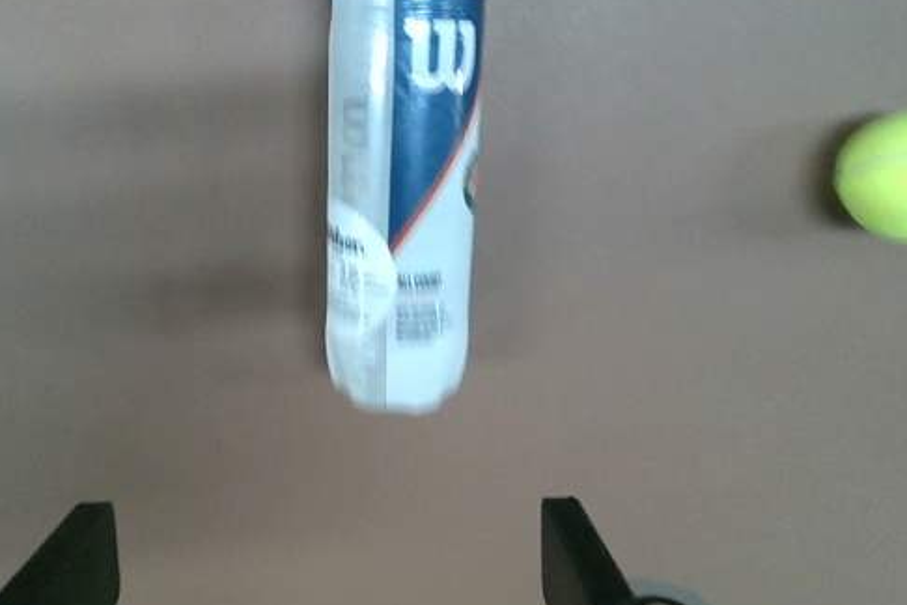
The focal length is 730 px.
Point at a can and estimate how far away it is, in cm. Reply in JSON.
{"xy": [404, 43], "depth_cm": 31.1}
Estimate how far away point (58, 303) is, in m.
0.416
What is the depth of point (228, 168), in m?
0.396
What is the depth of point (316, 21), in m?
0.376
